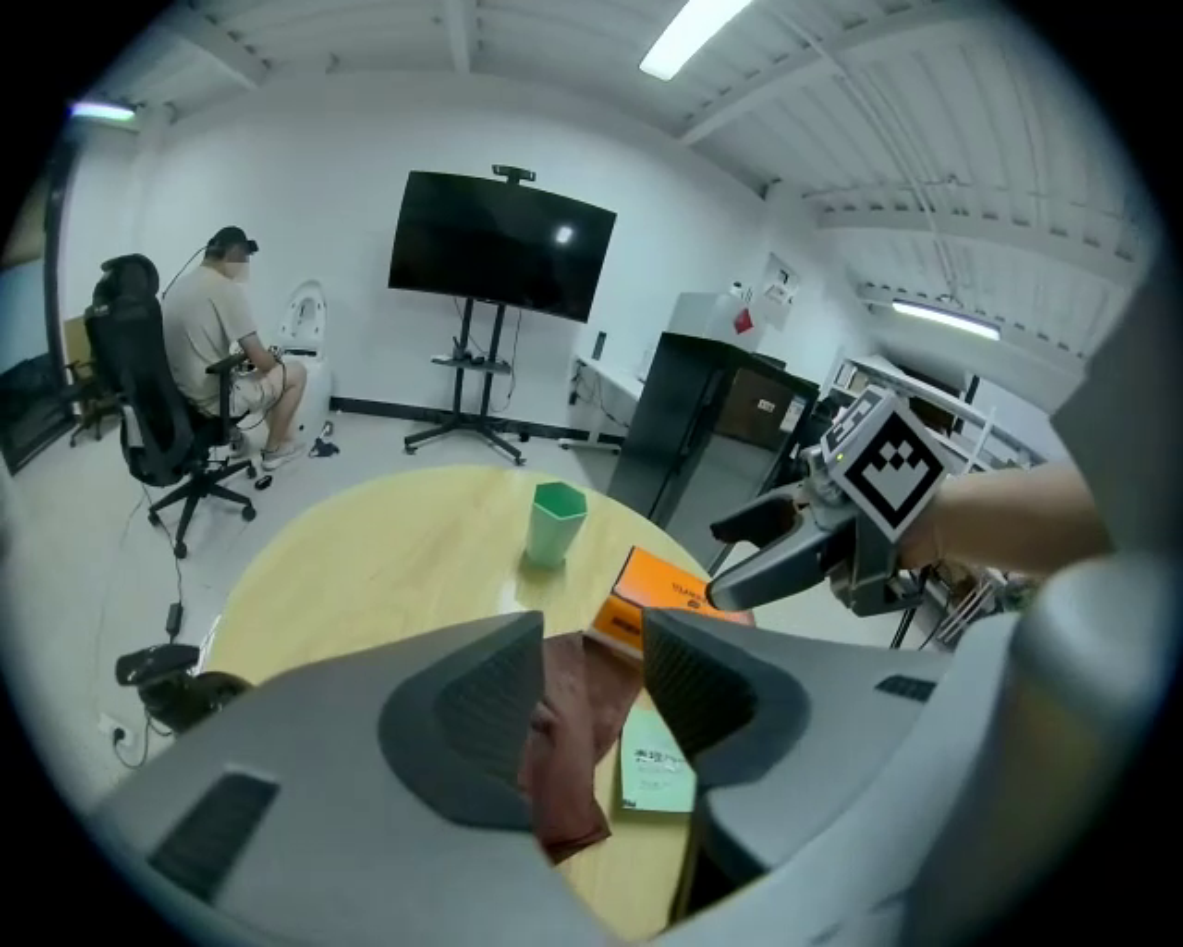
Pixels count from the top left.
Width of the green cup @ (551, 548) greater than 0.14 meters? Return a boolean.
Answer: False
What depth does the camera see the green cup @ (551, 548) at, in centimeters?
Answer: 37
